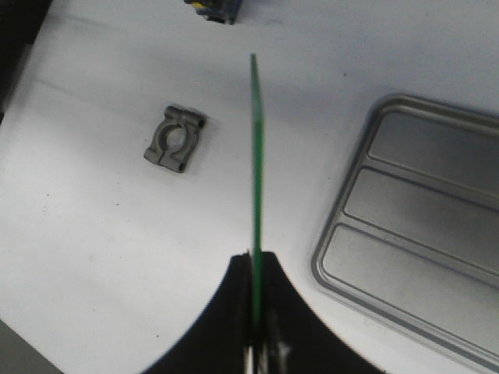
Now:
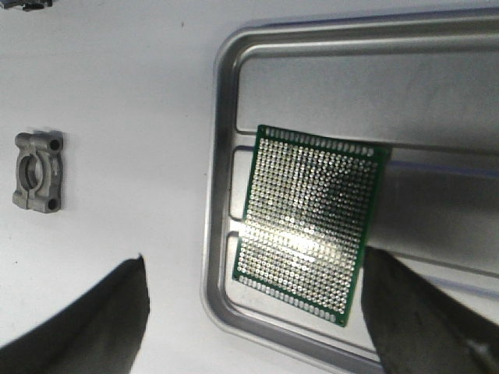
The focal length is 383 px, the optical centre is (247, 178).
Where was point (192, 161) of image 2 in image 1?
[322, 167]
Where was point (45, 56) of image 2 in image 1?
[212, 57]
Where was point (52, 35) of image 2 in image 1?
[224, 45]
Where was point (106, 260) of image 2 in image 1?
[215, 221]
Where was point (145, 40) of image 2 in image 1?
[309, 75]
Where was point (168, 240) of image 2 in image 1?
[281, 218]
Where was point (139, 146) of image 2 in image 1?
[277, 145]
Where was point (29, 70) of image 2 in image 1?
[191, 62]
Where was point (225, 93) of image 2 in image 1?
[369, 128]
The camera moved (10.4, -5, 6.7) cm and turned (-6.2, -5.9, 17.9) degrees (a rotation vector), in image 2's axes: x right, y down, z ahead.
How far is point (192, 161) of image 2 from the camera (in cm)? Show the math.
Match in image 1: (322, 167)
Lens distortion: small
Without the rotation = (322, 167) rotated by (6.2, 5.9, -17.9) degrees = (351, 95)
Shift in x = 351 - 192 = 159 px
Pixels from centre = 351 - 247 = 104 px
Depth = (focal length × move right - pixels from centre × move ahead) / shift = (383 × 10.4 - 104 × 6.7) / 159 = (3983.2 - 696.8) / 159 = 3286.4 / 159 = 20.7 cm
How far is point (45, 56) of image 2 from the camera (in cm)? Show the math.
Match in image 1: (212, 57)
Lens distortion: small
Without the rotation = (212, 57) rotated by (6.2, 5.9, -17.9) degrees = (207, 23)
Shift in x = 207 - 45 = 162 px
Pixels from centre = 207 - 247 = -40 px
Depth = (focal length × move right - pixels from centre × move ahead) / shift = (383 × 10.4 - (-40) × 6.7) / 162 = (3983.2 - (-268)) / 162 = 4251.2 / 162 = 26.2 cm
